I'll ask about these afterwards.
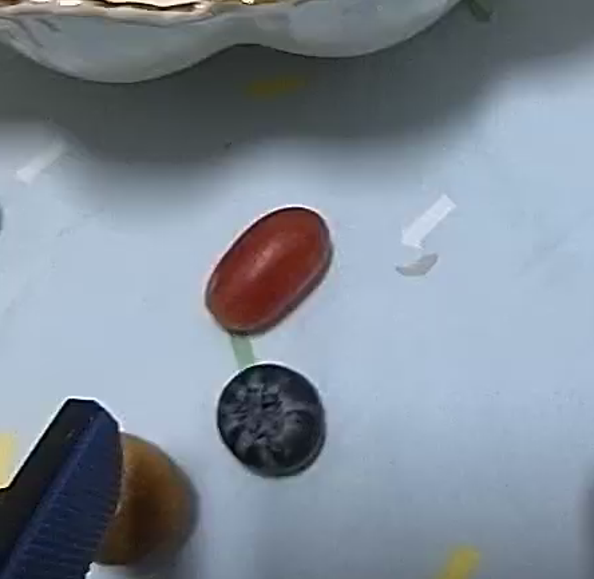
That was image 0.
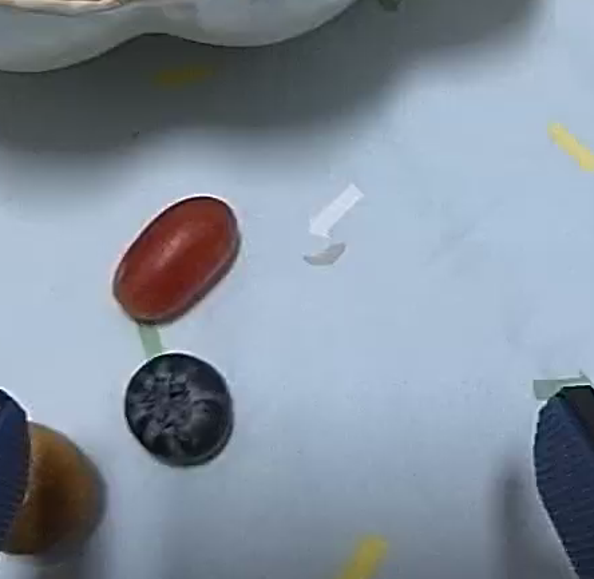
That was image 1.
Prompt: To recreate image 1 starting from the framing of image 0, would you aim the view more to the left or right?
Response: Right

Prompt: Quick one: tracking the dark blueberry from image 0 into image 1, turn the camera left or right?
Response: Left

